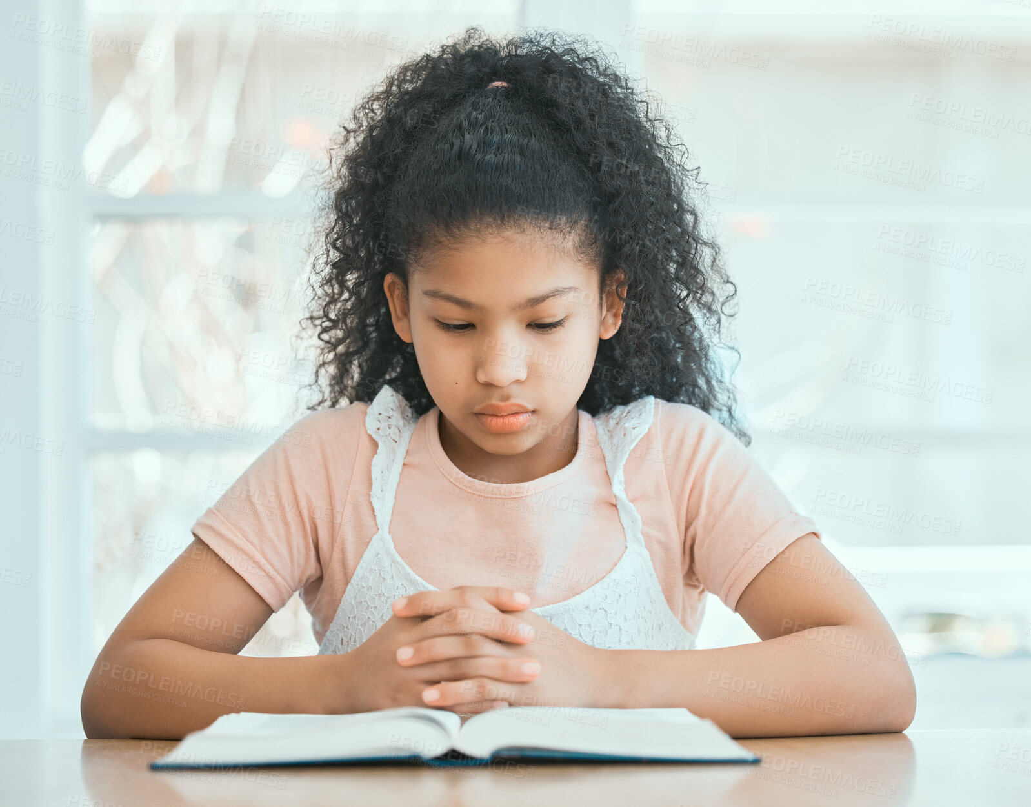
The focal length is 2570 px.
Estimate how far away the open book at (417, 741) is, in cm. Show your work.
Edges: (156, 760), (751, 752)
Actual span ≈ 31.8 cm
Apparent span = √((751 − 156)² + (760 − 752)²) = 595 px
Depth = focal length × actual span ÷ apparent span = 2570 × 31.8 ÷ 595 = 137.4 cm
